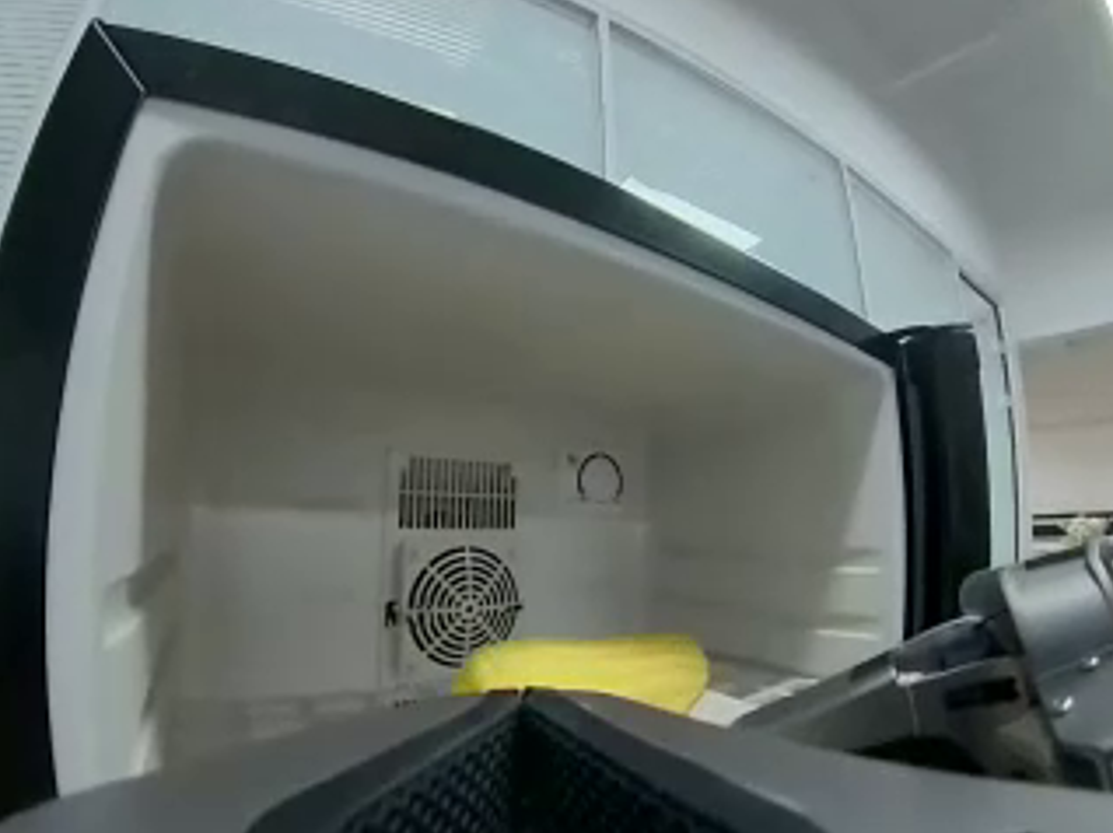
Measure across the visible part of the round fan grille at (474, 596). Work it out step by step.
True span ≈ 7.8 cm
Edge pixels: (410, 633), (513, 574)
Span in the image = √((513 − 410)² + (633 − 574)²) = 119 px
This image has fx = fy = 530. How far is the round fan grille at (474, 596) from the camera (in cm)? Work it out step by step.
Depth = focal length × true span / span in the image = 530 × 7.8 / 119 = 34.7 cm
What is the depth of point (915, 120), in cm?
206.0
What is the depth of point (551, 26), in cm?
108.2
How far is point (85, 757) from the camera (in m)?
0.080
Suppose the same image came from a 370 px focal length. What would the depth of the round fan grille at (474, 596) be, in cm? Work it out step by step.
Depth = focal length × true span / span in the image = 370 × 7.8 / 119 = 24.3 cm
